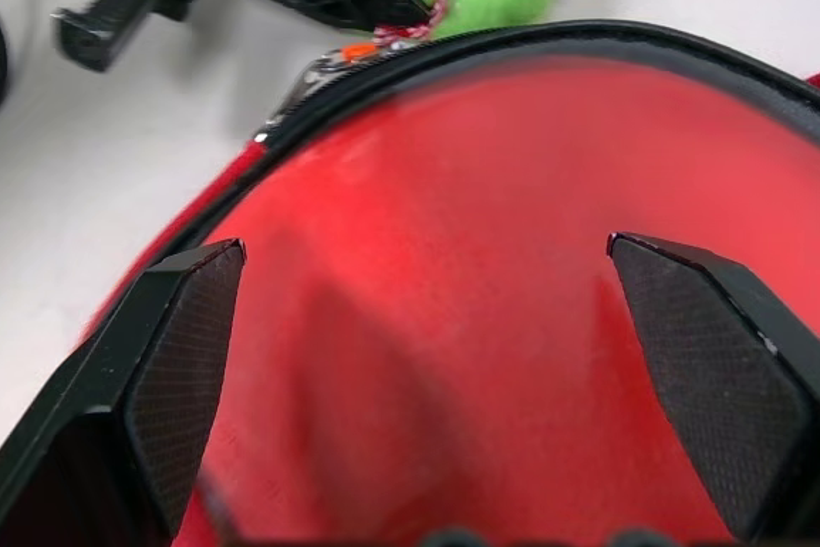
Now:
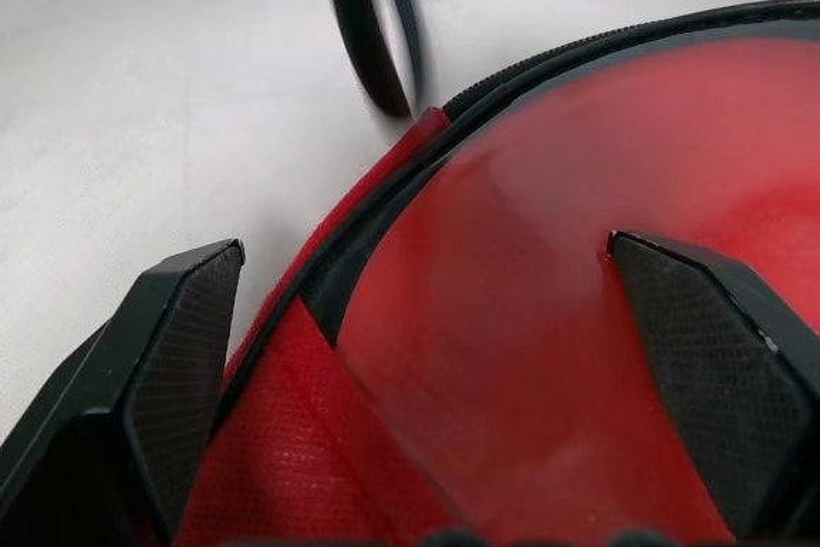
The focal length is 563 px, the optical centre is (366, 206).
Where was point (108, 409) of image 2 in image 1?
on the gripper
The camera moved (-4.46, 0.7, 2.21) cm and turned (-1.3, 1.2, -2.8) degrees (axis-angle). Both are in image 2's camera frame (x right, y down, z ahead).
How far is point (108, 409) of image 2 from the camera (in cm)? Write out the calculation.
Same point in image 1: it moves with the camera, so can't triangulate
Depth ≈ 5.8 cm
